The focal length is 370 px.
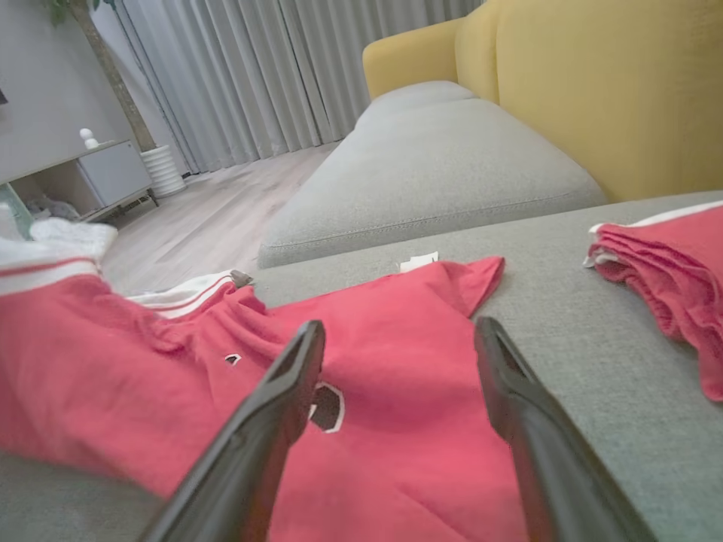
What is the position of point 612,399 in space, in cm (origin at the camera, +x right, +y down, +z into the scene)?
(11.5, 5.9, 15.5)

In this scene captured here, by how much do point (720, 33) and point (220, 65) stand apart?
3.80 meters

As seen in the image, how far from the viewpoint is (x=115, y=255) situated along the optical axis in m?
2.05

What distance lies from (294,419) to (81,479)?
0.20 meters

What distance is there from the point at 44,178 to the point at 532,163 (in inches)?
113.59

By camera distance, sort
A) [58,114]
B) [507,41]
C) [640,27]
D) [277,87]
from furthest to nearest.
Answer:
[277,87] → [58,114] → [507,41] → [640,27]

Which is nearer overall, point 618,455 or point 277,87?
point 618,455

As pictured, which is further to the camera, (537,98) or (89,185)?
(89,185)

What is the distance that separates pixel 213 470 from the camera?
0.06 meters

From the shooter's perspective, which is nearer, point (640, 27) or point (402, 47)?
point (640, 27)

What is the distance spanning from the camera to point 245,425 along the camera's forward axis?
0.240ft

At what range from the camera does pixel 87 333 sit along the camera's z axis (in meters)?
0.19

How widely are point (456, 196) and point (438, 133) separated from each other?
15.31 inches

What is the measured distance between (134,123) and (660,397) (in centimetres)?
365.8

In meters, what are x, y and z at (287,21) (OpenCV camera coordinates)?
(-0.601, -2.046, 3.226)

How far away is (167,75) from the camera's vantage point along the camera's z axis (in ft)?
11.57

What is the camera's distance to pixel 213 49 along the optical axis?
3.39 metres

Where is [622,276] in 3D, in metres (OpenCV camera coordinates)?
(0.162, 0.003, 0.216)

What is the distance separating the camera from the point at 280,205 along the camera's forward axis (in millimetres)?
2093

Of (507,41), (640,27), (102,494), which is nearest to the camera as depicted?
(102,494)

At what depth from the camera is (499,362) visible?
0.275 feet

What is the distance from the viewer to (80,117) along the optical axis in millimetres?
2817

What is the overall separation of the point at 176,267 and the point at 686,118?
1703 millimetres
